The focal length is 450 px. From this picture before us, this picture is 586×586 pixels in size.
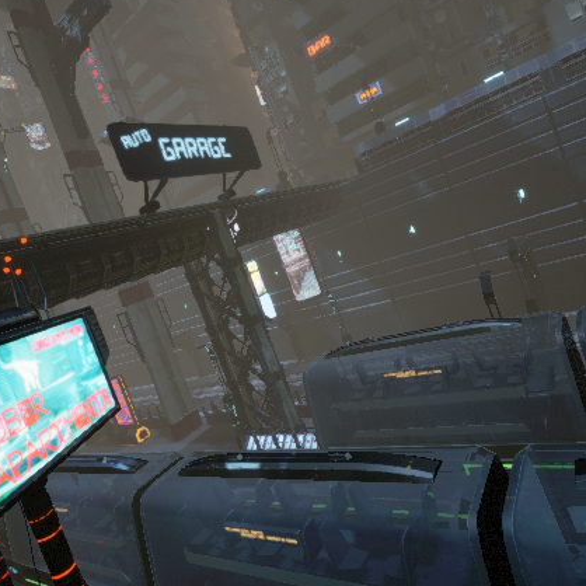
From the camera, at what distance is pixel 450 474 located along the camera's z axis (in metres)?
13.6

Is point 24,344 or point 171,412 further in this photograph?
point 171,412

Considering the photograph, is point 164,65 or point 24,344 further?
point 164,65

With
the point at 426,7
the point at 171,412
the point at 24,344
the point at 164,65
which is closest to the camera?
the point at 24,344

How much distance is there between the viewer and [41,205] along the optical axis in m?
76.7

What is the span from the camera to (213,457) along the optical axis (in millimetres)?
10644

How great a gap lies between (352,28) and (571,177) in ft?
73.9

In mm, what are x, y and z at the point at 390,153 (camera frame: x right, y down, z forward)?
(6359, -9257, 29508)

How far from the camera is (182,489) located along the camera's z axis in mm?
11934

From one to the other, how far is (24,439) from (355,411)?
1473 cm

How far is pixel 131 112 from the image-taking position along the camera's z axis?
146ft

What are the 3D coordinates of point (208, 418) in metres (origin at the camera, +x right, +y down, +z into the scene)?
(-5.61, 8.13, 29.49)

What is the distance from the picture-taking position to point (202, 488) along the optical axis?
12441 millimetres

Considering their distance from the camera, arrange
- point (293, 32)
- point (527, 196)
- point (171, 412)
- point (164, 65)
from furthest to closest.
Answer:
point (164, 65) > point (293, 32) > point (171, 412) > point (527, 196)

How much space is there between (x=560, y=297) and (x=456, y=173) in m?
9.38

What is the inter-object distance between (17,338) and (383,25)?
40.0m

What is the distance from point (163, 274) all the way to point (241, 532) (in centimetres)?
3727

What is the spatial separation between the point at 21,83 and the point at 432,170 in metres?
67.0

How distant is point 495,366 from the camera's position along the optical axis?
13816mm

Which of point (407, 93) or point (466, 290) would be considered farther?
point (407, 93)

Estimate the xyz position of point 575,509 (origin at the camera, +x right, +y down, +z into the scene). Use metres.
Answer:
(7.25, 5.55, 12.23)

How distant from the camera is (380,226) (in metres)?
31.1

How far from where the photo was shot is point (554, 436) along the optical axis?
43.8 feet
